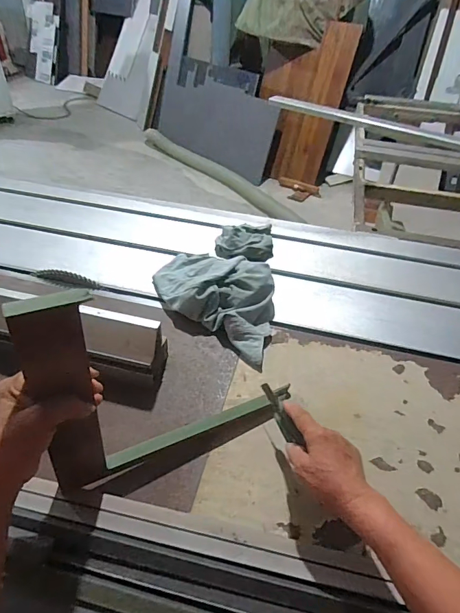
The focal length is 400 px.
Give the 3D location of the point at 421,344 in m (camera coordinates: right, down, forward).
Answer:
(0.340, 0.068, 0.704)

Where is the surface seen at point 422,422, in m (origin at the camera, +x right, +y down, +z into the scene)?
(0.286, 0.173, 0.590)

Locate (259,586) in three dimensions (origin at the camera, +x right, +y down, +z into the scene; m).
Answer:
(0.030, 0.286, 0.405)

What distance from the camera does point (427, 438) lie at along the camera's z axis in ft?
1.869

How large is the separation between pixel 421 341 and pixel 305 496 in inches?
14.56

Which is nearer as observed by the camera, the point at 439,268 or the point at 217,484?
the point at 217,484

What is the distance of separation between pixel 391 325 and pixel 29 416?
62.0 centimetres

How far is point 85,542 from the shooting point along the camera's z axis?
0.421m

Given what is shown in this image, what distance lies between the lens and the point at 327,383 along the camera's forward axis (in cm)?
63.4

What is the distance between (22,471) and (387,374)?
53.8 centimetres

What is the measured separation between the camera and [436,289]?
0.914 m

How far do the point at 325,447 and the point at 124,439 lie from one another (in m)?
0.263

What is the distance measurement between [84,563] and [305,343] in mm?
449

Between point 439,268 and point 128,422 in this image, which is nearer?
point 128,422

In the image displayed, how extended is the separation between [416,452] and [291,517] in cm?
20.5

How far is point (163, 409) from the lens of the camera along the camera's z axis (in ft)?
1.881

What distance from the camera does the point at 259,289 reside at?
2.317 ft

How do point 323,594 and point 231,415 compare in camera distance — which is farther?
point 231,415

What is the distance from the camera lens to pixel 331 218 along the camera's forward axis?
2.286m

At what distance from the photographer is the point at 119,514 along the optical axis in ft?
1.485

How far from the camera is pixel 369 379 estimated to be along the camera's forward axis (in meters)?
0.640

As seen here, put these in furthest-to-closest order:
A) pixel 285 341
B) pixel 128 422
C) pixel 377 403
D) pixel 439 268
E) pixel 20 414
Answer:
pixel 439 268 > pixel 285 341 > pixel 377 403 > pixel 128 422 > pixel 20 414

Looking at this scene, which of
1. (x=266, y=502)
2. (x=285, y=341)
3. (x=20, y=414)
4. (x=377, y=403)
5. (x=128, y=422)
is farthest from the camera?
(x=285, y=341)
